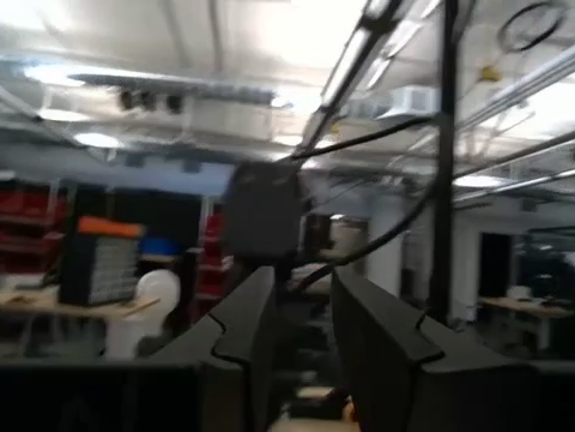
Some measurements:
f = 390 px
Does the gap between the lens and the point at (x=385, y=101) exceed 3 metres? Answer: Yes.
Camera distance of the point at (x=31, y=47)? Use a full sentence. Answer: From the lens, the point at (x=31, y=47) is about 3.67 metres away.
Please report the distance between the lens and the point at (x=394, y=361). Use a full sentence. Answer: The distance between the camera and the point at (x=394, y=361) comes out to 0.07 metres.
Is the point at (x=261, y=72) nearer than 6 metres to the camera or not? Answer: Yes.
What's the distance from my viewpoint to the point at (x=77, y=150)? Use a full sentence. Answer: In camera coordinates, the point at (x=77, y=150) has a depth of 5.05 metres.
